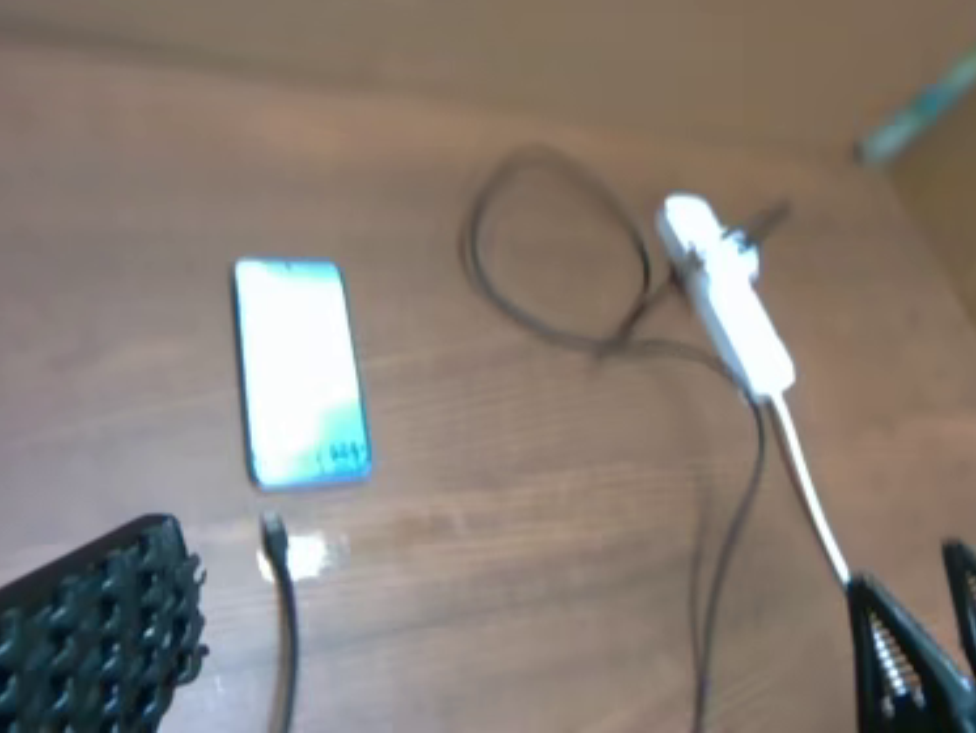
[INFO] width across the phone: 73 millimetres.
[INFO] the phone distance to camera: 556 millimetres.
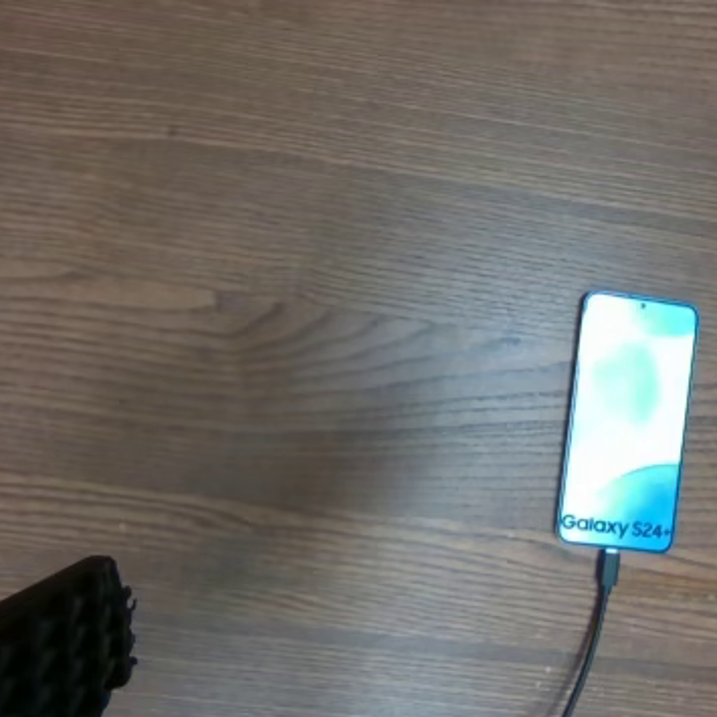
[INFO] the phone distance to camera: 412 millimetres.
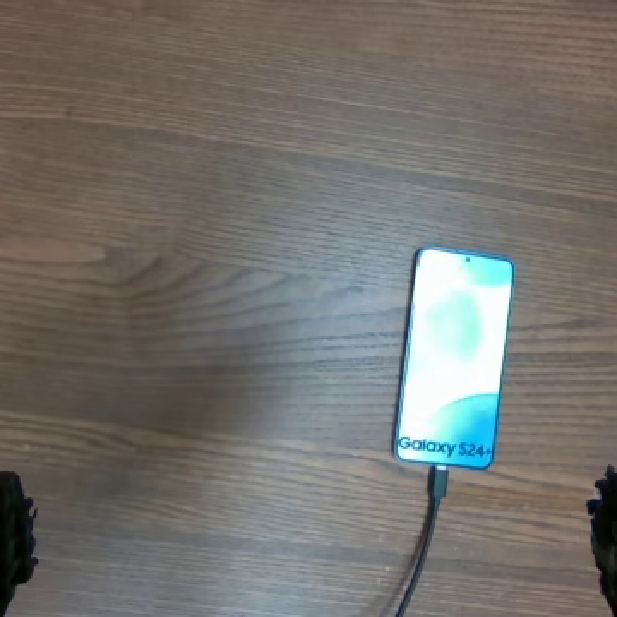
[INFO] the phone distance to camera: 412 millimetres.
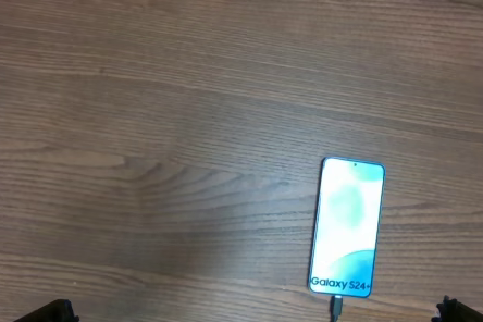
[INFO] the phone distance to camera: 412 millimetres.
